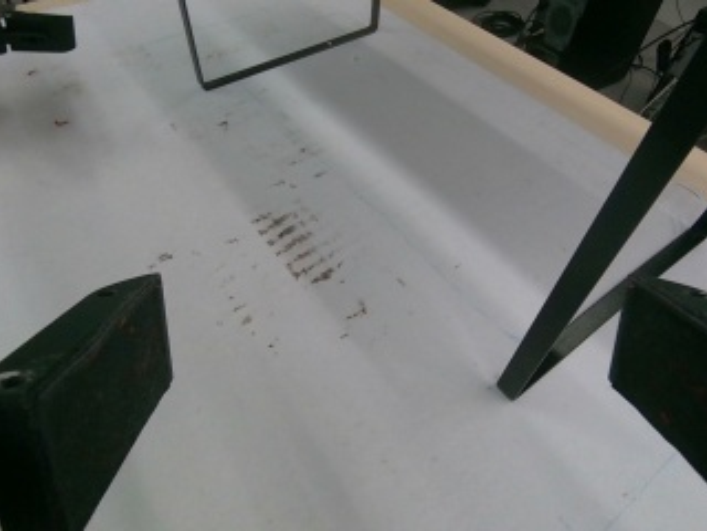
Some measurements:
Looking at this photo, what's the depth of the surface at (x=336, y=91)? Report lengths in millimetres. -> About 431 millimetres.
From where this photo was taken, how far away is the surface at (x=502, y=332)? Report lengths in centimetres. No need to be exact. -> Roughly 28 centimetres from the viewpoint.
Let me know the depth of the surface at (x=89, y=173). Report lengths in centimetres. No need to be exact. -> It's roughly 36 centimetres from the lens.
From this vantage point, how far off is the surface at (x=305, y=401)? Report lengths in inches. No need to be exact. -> 10 inches from the camera.
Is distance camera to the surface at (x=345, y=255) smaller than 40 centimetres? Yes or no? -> Yes.
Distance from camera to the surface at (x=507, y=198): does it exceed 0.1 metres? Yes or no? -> Yes.
